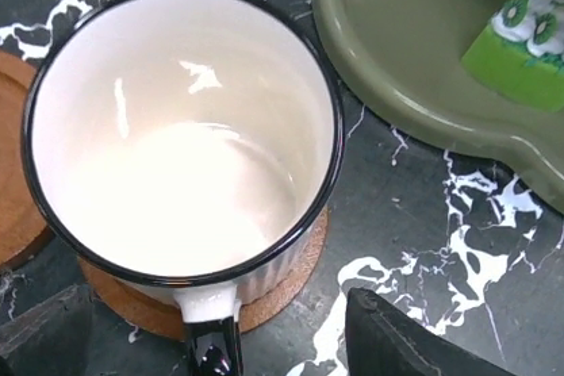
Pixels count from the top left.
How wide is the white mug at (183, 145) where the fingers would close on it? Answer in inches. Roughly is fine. 3
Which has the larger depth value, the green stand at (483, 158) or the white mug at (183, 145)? green stand
